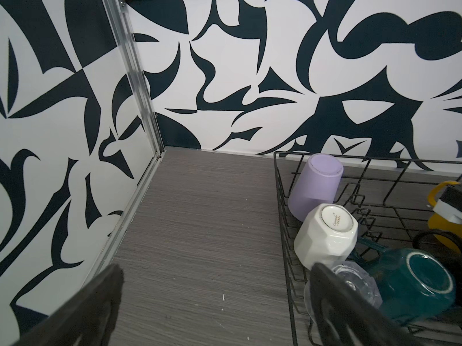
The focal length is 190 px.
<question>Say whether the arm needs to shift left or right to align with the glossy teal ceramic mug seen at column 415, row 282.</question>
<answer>Right.</answer>
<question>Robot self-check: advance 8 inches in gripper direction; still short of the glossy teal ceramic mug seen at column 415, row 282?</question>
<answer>No.</answer>
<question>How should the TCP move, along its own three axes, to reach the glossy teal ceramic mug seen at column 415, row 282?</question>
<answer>Right by 9.8 inches, down by 5.4 inches and forward by 3.4 inches.</answer>
